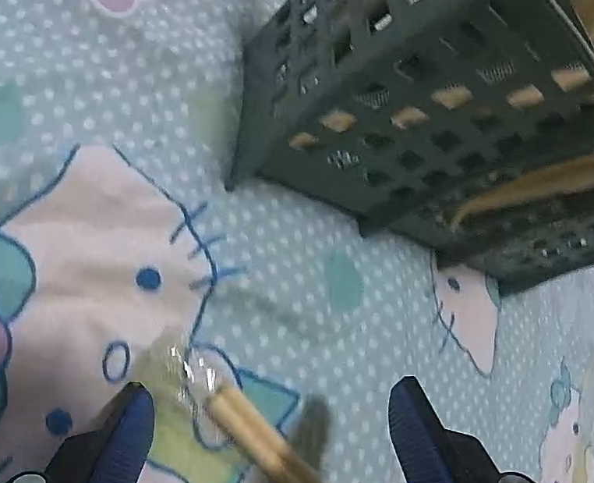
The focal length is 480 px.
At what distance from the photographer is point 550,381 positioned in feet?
0.822

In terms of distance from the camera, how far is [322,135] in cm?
13.5

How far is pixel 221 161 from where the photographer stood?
0.149 meters

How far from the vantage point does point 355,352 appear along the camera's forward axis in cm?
15.8

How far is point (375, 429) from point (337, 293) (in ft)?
0.159

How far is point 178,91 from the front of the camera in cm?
14.6

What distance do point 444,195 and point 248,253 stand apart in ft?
0.225

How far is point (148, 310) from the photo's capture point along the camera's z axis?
0.118m

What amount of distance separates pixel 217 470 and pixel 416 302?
4.16 inches

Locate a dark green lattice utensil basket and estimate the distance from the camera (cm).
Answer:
(436, 94), 11.5 cm

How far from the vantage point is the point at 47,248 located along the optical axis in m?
0.106

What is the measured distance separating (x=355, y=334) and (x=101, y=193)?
9.3cm

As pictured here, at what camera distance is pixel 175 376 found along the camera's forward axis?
11.7cm

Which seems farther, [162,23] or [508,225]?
[508,225]

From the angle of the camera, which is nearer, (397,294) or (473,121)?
(473,121)

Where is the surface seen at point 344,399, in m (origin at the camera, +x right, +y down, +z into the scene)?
(0.016, 0.051, 0.149)

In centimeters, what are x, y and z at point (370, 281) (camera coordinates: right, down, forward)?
(2.7, 1.4, 17.3)

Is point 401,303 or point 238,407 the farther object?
point 401,303
